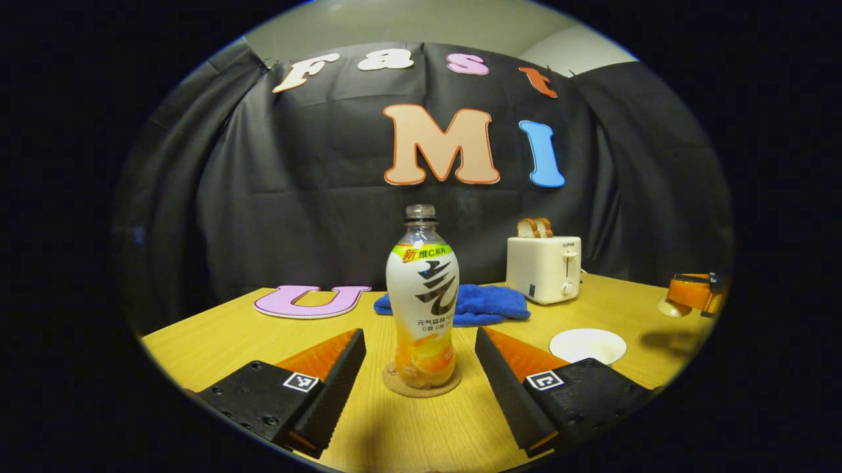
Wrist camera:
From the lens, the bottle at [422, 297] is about 150 mm away.
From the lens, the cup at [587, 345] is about 144 mm away.
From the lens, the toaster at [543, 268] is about 423 mm away.
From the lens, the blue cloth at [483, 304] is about 401 mm away.
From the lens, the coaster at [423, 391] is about 171 mm away.
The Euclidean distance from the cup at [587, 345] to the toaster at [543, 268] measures 301 mm.
